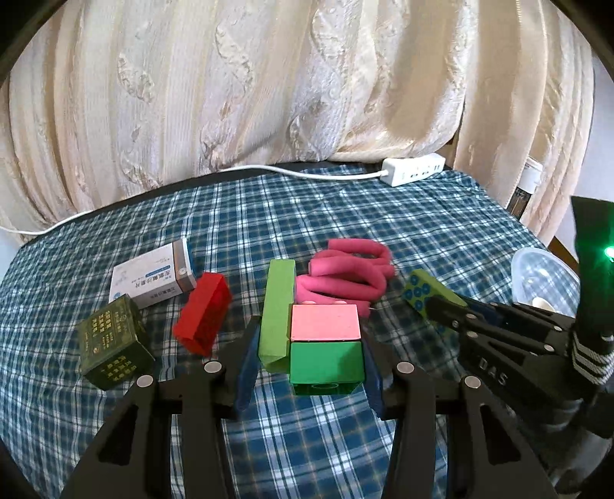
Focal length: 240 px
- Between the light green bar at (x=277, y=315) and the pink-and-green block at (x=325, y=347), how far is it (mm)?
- Roughly 28mm
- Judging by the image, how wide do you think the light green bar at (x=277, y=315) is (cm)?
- Roughly 1.4cm
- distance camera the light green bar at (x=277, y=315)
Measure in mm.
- Roughly 110mm
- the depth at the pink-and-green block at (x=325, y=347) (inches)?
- Roughly 3.9in
